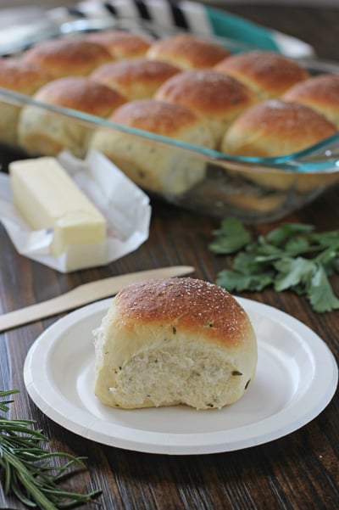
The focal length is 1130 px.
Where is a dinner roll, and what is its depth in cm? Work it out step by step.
Pixel: (174, 347)
Edge pixels: (96, 352), (255, 340)
Apparent size = sqrt((255 - 96)^2 + (352 - 340)^2) = 159 px
Physical size: about 8.0 cm
Distance from the camera = focal length * physical size / apparent size = 1130 * 8.0 / 159 = 56.9 cm
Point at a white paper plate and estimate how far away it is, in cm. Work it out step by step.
Pixel: (184, 428)
Edge pixels: (26, 387), (334, 389)
Apparent size = sqrt((334 - 26)^2 + (389 - 387)^2) = 308 px
Physical size: about 15.6 cm
Distance from the camera = focal length * physical size / apparent size = 1130 * 15.6 / 308 = 57.2 cm
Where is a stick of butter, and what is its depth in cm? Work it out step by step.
Pixel: (55, 204)
Edge pixels: (13, 162), (97, 242)
Apparent size = sqrt((97 - 13)^2 + (242 - 162)^2) = 116 px
Physical size: about 7.8 cm
Distance from the camera = focal length * physical size / apparent size = 1130 * 7.8 / 116 = 76.0 cm
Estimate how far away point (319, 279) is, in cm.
69.9
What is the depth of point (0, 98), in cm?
86.2
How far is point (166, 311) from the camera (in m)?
0.563
